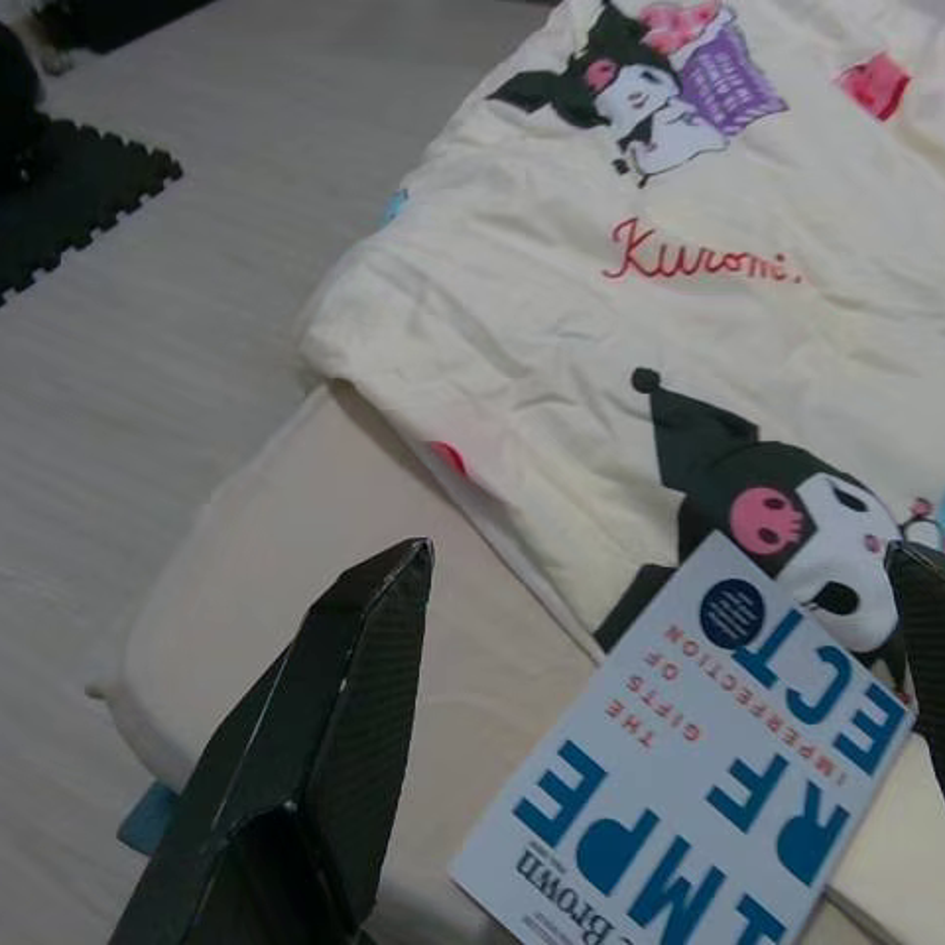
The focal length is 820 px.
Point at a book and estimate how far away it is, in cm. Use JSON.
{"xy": [688, 808], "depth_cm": 35.4}
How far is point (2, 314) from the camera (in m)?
1.112
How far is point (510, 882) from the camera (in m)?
0.326
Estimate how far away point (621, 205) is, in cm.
56.8
